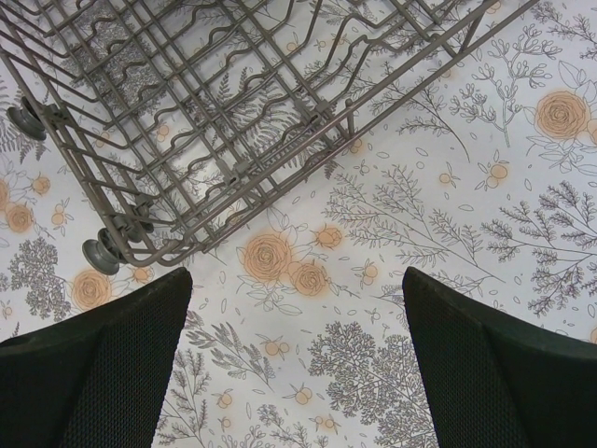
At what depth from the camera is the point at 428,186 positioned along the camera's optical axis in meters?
0.301

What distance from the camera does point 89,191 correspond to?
23.9 centimetres

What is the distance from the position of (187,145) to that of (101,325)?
26.0 centimetres

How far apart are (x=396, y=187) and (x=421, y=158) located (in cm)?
3.1

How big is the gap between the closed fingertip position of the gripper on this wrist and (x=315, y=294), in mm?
165

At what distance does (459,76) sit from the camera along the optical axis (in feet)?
0.992

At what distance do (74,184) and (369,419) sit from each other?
34.3cm

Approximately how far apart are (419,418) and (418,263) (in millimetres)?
124

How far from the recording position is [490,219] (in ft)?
0.959

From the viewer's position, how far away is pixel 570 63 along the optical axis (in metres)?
0.290

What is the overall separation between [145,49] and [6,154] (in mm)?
176

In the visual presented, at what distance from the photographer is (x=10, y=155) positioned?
36.2 cm

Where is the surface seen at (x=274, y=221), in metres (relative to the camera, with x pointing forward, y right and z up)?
(0.318, -0.021, 0.006)

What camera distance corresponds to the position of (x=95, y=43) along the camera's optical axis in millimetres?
354

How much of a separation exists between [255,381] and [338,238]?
0.141 metres

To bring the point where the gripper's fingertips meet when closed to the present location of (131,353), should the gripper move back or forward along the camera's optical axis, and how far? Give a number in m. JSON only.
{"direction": "back", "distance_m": 0.053}

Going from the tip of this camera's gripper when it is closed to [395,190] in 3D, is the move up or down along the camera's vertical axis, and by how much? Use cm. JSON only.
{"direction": "up", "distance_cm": 5.0}

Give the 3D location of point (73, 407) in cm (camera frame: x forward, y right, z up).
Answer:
(7.2, -4.5, -3.6)

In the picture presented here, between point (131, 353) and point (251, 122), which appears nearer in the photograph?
point (131, 353)

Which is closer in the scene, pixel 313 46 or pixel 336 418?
pixel 336 418

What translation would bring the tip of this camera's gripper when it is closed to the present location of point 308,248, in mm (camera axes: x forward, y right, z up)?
(163, 9, 2)

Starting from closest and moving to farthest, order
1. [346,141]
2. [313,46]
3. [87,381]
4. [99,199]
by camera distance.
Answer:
[87,381] < [99,199] < [346,141] < [313,46]

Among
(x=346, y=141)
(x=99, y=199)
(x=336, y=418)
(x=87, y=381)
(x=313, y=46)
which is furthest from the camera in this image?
(x=313, y=46)

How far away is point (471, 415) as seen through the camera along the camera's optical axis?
0.089 m

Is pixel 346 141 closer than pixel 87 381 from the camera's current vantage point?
No

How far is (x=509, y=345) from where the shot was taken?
0.073 meters

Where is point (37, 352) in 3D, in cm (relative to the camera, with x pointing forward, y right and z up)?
(6.5, -4.7, -2.2)
